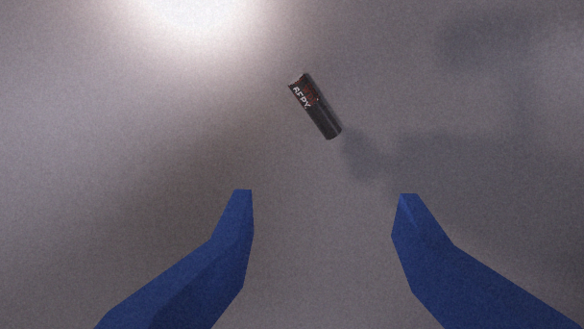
What depth does the camera see point (96, 97) at in cm? No need to be exact. Number only.
=> 23
Measure the straight-line distance from point (213, 143) to the battery at (314, 107). Use cm. No need to be exact. Number only.
=> 9
Does the battery at (314, 107) fall at a range of less than 10 centimetres from the camera?
=> no
Estimate how far from the lens point (352, 298) is. Use cm. No need to be exact. Number only.
=> 32
Who's farther from the camera here, point (392, 116) or point (284, 281)?
=> point (284, 281)
Work out how much farther point (180, 257) lies from the camera than point (114, 124) does. Use cm. No need to be exact. Number only.
=> 6
Distance from camera to point (213, 143): does it exceed 56 centimetres?
=> no
Judging from the image, how far is point (392, 116) from point (284, 281) in cm? No need to be exact. Number only.
=> 19
